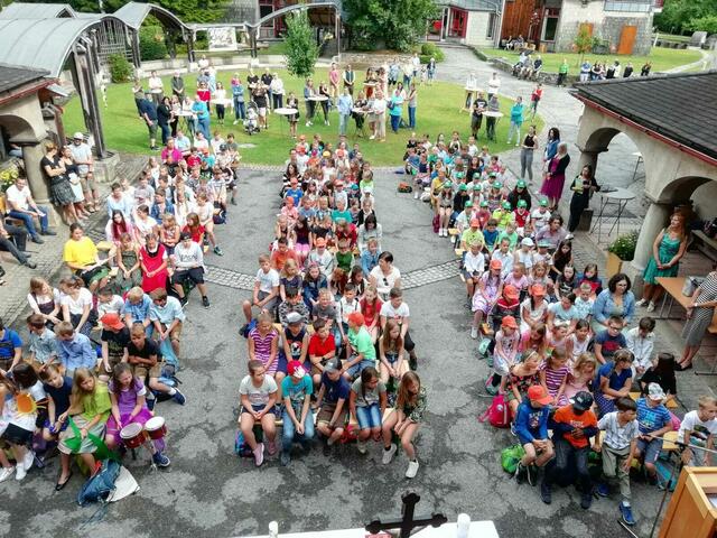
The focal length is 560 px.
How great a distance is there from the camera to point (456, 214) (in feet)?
44.4

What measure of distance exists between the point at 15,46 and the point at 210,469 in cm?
1284

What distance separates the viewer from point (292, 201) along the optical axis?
1202 centimetres

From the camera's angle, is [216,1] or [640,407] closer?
[640,407]

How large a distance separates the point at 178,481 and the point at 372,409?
2.42m

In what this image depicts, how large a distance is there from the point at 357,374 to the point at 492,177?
761 centimetres

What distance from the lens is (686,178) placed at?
31.9 feet

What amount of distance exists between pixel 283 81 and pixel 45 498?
28.8 metres

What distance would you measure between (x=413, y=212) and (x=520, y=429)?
9.20 metres

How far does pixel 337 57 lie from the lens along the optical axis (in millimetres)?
39125

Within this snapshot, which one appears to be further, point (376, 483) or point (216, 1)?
point (216, 1)

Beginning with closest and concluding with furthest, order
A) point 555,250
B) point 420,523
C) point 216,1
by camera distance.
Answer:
point 420,523 < point 555,250 < point 216,1

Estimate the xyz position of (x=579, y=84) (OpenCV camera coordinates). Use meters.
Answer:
(5.34, -4.45, 13.41)

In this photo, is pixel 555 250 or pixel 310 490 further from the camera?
pixel 555 250

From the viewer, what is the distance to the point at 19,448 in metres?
6.48

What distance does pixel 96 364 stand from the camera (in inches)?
301

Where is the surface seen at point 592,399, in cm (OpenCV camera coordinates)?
(262, 146, 622)

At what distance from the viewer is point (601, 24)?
45.9 m

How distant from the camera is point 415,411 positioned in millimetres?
6477

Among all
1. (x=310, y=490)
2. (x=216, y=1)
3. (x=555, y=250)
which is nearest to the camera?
(x=310, y=490)

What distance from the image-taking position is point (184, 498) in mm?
6277

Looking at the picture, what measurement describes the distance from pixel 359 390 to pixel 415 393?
75 cm

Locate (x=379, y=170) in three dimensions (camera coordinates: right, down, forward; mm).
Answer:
(672, -3181, 18031)
